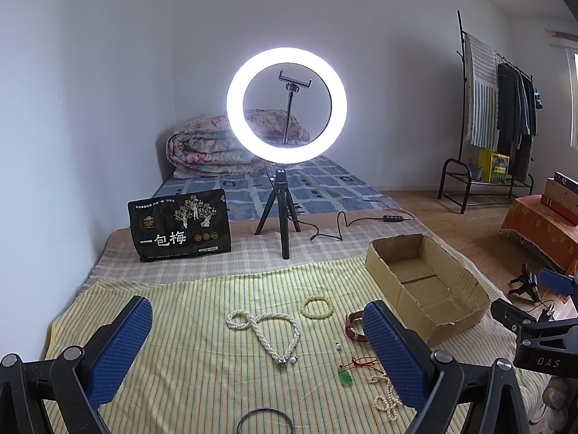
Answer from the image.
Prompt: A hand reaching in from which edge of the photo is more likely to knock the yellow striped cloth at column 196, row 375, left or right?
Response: left

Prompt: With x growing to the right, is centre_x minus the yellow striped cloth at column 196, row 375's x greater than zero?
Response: yes

